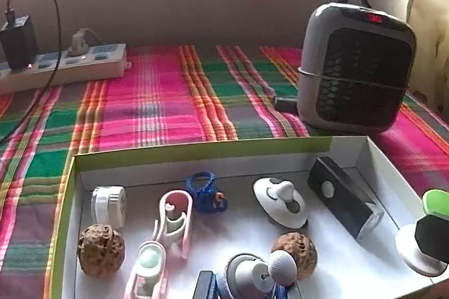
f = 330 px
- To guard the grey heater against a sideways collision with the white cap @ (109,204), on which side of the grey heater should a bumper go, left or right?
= left
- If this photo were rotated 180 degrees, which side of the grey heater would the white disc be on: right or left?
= right
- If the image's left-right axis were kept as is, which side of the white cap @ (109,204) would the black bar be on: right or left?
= right
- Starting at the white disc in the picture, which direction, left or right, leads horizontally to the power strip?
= left
